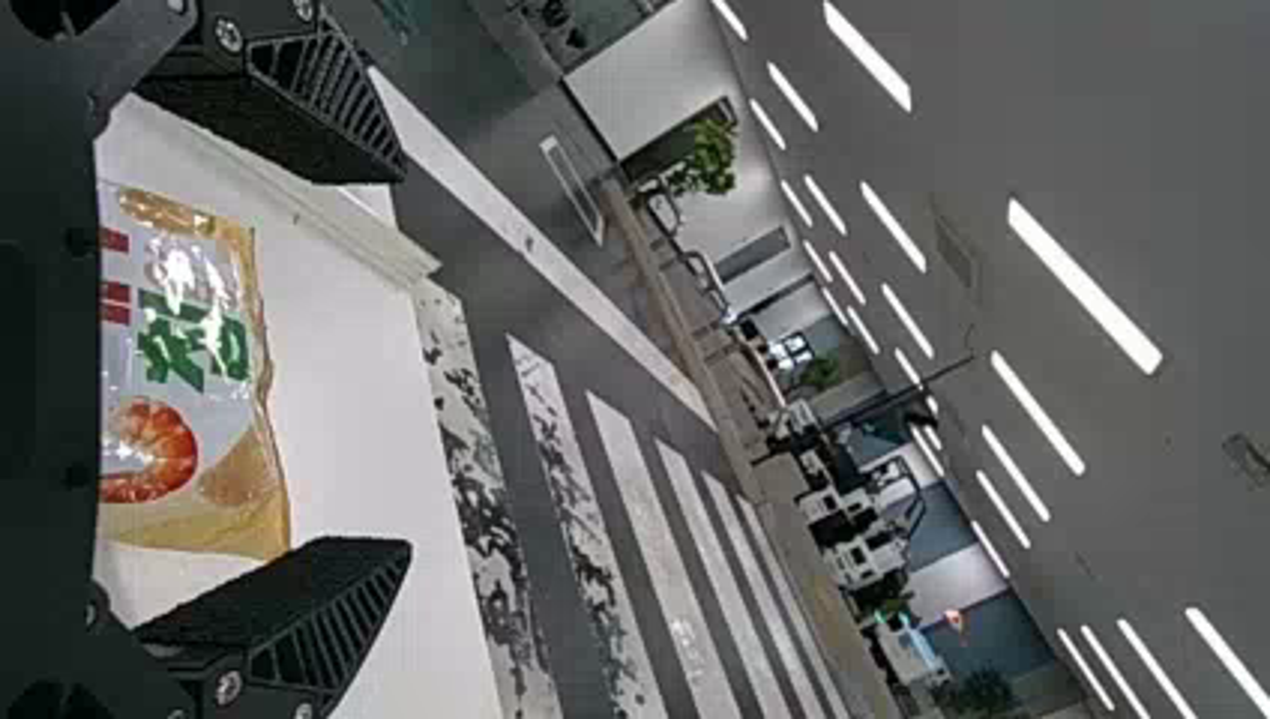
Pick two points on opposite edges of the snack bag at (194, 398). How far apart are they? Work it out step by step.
Real size ≈ 15.6 cm
Opposite edges: (194, 211), (194, 549)
Apparent size = 549 - 211 = 338 px
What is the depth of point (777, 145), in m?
10.269
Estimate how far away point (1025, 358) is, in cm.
535.6
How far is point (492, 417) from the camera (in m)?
2.402
